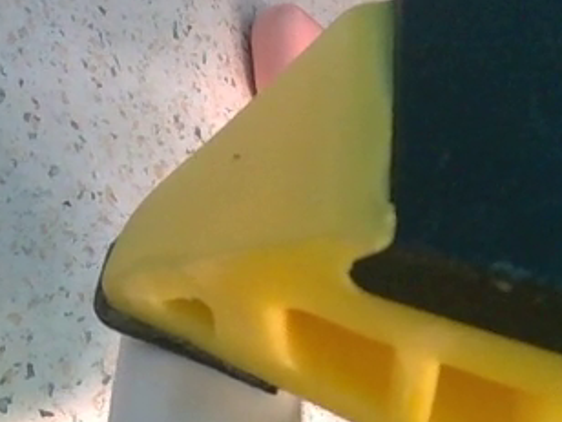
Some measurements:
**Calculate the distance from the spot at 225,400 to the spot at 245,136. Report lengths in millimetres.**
26 millimetres

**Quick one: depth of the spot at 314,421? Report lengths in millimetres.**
254 millimetres

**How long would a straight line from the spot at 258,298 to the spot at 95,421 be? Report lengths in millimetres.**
113 millimetres

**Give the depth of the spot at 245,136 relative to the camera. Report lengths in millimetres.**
70 millimetres

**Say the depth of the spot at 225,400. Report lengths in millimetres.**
68 millimetres

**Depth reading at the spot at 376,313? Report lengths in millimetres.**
54 millimetres

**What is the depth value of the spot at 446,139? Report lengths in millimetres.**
55 millimetres

